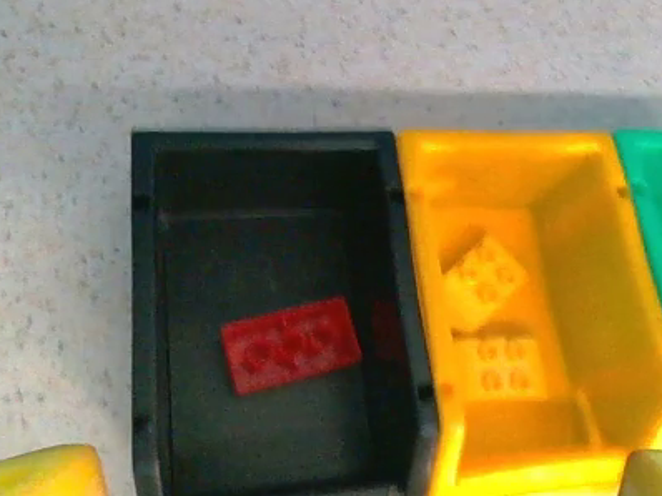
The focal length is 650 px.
Physically, between the yellow container near <556, 367> and the red lego near <281, 347>, the wider object is the yellow container.
In this photo, the way the red lego near <281, 347> must go, left or right, to reach the yellow container near <556, 367> is right.
Vertical direction of the yellow container near <556, 367> from the small black open-top plastic bin near <253, 222> in the frame: down
From the small black open-top plastic bin near <253, 222>, the spot where the red lego near <281, 347> is lies, in the camera's frame, 20 millimeters right, 63 millimeters down and 39 millimeters back.
